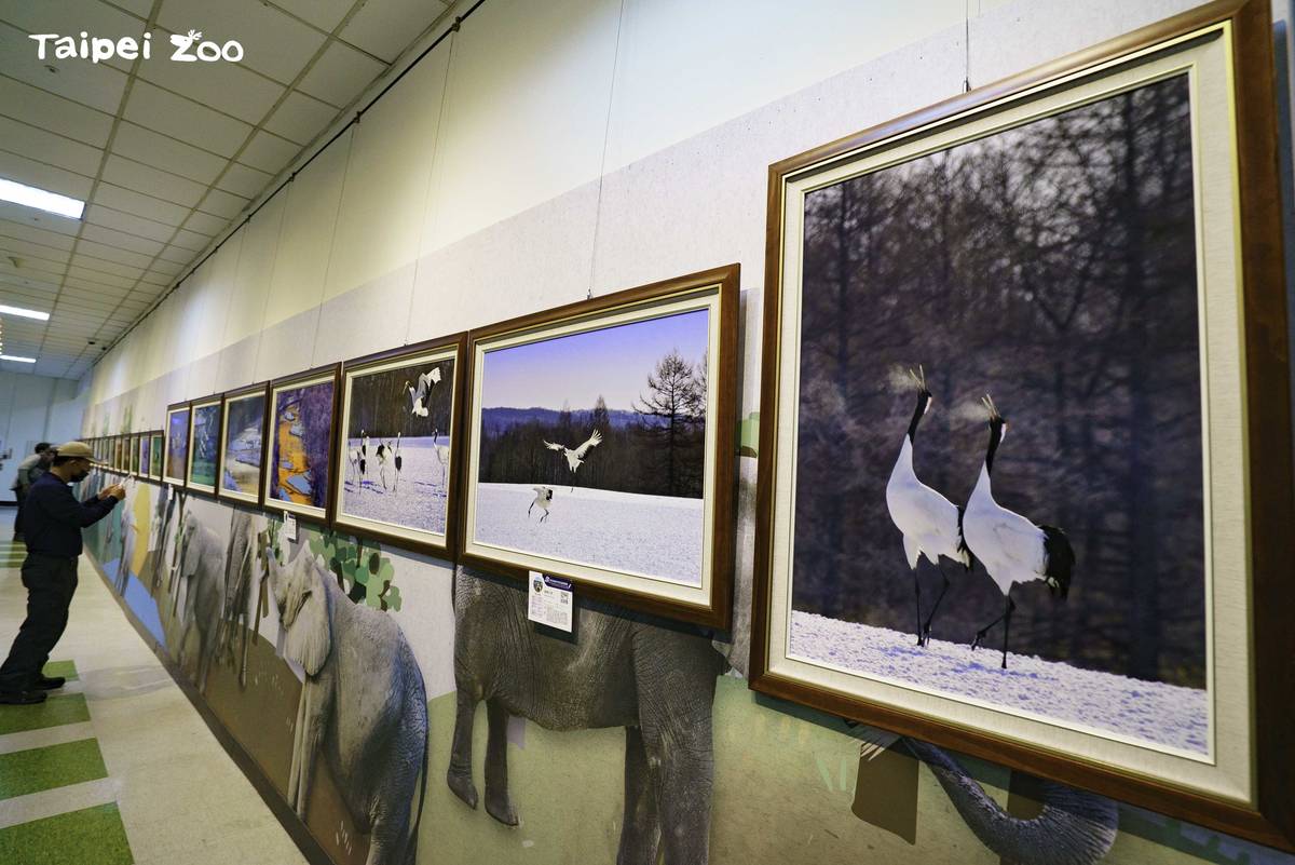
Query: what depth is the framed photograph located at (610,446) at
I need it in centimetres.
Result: About 134.5 cm from the camera.
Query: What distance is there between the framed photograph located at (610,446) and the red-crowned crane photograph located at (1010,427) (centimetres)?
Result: Around 72.3 cm, point to point.
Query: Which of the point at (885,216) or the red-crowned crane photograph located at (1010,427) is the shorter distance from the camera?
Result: The nearer one is the red-crowned crane photograph located at (1010,427).
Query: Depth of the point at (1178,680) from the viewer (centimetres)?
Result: Looks like 75.7 cm.
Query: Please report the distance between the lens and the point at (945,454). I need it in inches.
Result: The depth is 36.3 in.
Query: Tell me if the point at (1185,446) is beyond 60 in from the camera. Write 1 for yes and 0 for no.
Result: 0
